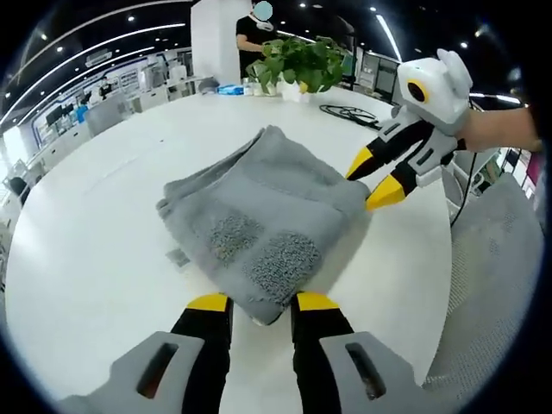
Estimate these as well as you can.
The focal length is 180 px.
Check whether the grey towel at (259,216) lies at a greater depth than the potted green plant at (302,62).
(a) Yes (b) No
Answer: (b)
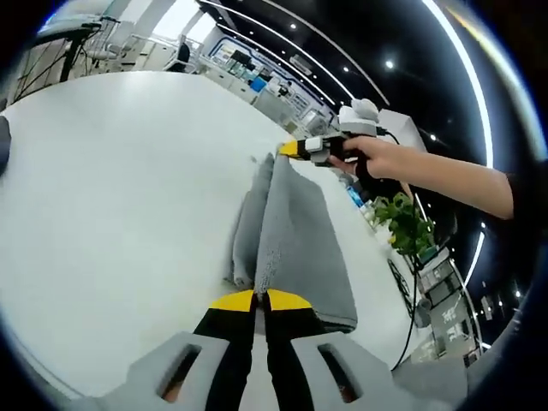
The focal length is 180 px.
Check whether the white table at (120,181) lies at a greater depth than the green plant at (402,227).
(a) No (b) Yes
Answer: (a)
